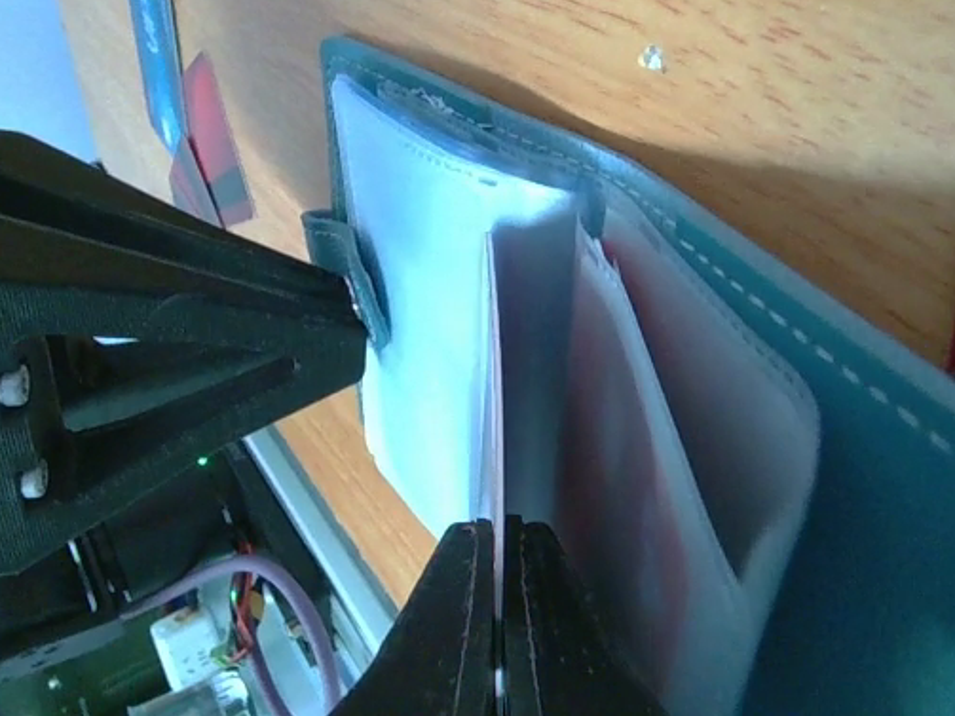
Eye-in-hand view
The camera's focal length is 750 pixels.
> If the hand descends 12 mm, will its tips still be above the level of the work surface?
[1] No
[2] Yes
2
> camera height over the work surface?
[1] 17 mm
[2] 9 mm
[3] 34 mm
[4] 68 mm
4
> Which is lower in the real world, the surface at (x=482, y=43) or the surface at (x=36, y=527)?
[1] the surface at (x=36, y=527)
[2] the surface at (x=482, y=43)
2
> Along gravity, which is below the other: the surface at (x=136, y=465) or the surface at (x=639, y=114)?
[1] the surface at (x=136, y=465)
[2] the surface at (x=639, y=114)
2
